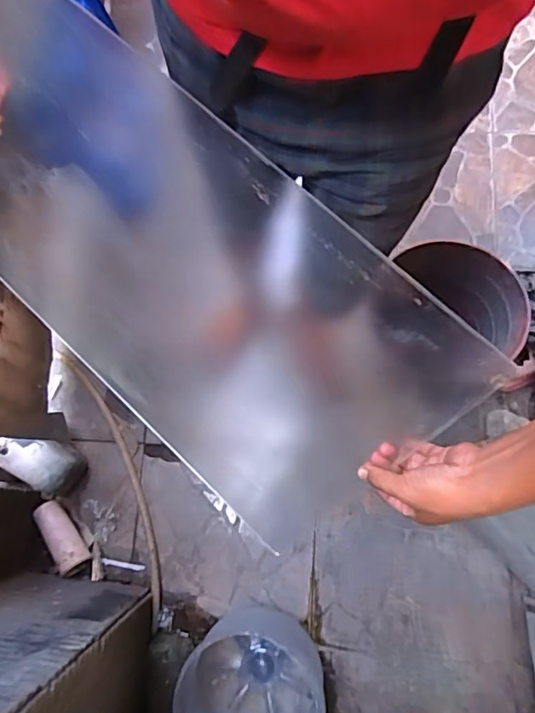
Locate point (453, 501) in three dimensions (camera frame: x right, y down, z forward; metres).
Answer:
(0.147, 0.117, 0.431)

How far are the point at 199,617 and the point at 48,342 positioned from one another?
71.8 centimetres

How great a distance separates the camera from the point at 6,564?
1.017 meters

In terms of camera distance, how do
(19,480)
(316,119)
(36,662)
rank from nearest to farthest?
(316,119)
(36,662)
(19,480)

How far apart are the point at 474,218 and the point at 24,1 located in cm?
106.7

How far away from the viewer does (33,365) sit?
3.873 ft

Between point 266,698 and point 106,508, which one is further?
point 106,508

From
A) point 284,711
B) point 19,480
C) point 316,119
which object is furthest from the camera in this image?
point 19,480

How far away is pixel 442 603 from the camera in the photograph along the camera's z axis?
108.9cm

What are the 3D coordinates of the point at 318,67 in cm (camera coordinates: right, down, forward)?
(4.5, -26.5, 50.9)

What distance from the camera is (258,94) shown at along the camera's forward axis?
0.551m

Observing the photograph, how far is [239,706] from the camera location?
1.036 metres

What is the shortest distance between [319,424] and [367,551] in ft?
0.947

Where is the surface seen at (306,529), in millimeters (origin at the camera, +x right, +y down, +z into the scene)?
(82, 379, 1151)

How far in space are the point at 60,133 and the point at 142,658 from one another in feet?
3.651

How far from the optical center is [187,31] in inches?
21.32

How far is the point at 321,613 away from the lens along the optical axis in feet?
3.590

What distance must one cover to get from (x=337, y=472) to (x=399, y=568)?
0.760ft

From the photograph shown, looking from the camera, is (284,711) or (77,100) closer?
(284,711)

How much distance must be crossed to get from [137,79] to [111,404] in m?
0.779

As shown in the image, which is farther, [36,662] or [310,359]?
[310,359]

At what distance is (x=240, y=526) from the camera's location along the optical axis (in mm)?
1163

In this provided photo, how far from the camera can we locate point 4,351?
3.513 ft
